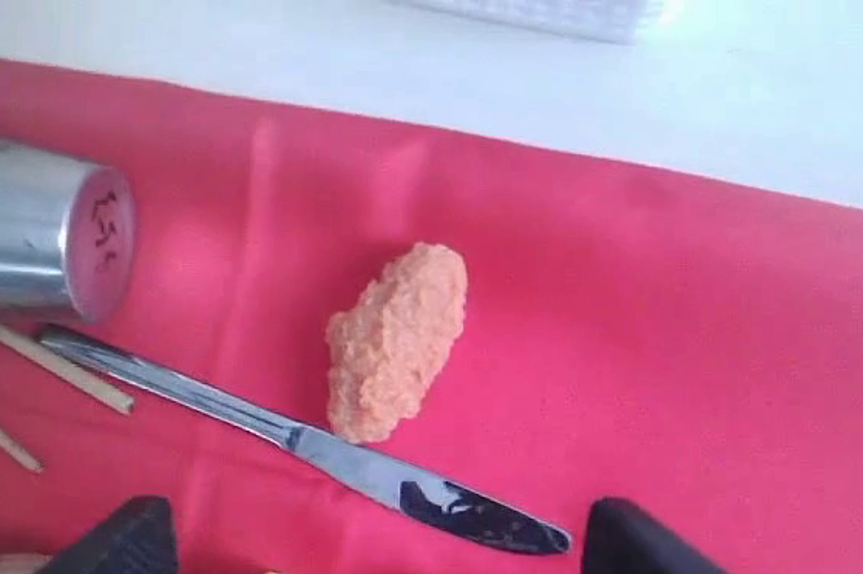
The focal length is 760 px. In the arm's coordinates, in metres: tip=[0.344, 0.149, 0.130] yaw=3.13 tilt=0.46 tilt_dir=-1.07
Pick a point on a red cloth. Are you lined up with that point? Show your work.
Red cloth: pixel (666, 346)
Where the gripper would land: (466, 454)
Gap right in the image ≈ 0.064 m
Gap up in the image ≈ 0.037 m
Image right, in the arm's axes = (cos(yaw), sin(yaw)) = (cos(3.13), sin(3.13)) = (-1.000, 0.012)
Image up, in the arm's axes = (-sin(yaw), cos(yaw)) = (-0.012, -1.000)
Move = gap right × image right + gap up × image up = 0.064 × (-1.000, 0.012) + 0.037 × (-0.012, -1.000) = (-0.064, -0.036) m
Target = tip + move = (0.344, 0.149) + (-0.064, -0.036) = (0.280, 0.113) m
Distance to move = √((-0.064)² + (-0.036)²) = 0.073 m
Lined up (within 0.02 m)? 0.073 ≥ 0.02, so no
